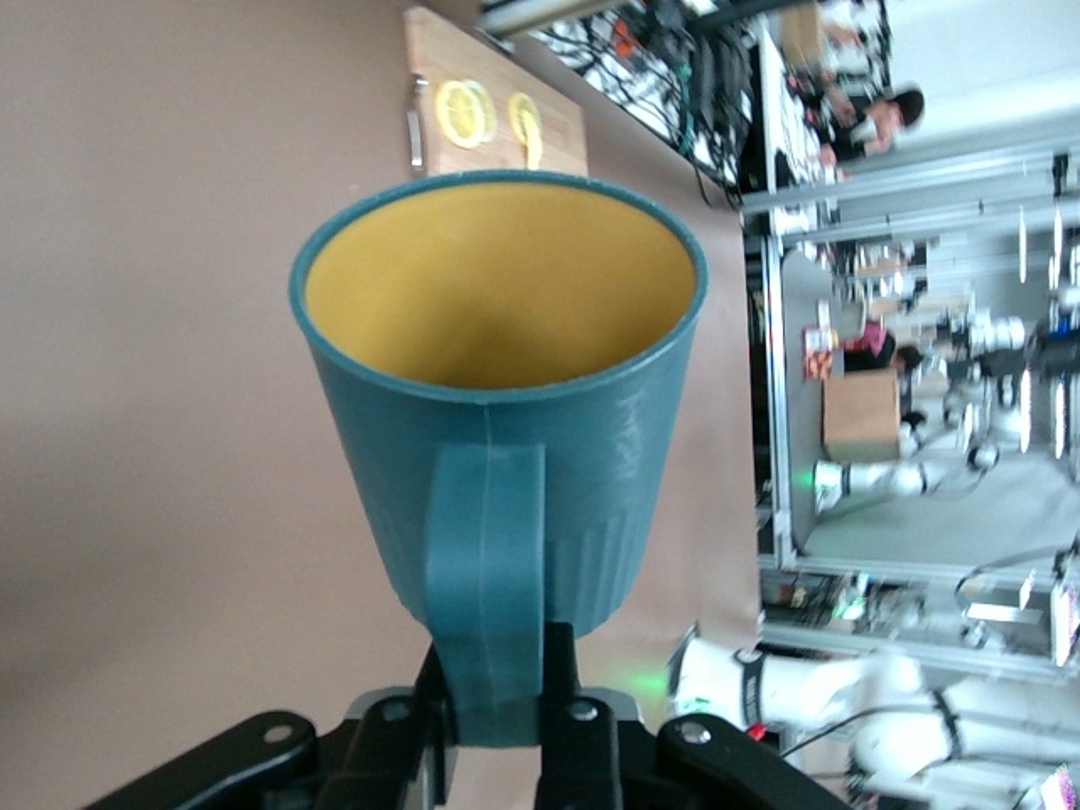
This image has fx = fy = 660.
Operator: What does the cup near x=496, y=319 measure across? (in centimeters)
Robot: around 6.8 cm
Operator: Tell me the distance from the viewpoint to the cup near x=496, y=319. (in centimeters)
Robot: around 17.1 cm
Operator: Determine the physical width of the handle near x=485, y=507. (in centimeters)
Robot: around 1.7 cm
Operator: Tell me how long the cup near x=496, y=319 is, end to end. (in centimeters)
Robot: around 10.8 cm
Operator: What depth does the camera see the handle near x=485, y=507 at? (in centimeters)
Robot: around 10.1 cm
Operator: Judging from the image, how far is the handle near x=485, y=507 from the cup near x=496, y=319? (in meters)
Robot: around 0.080 m
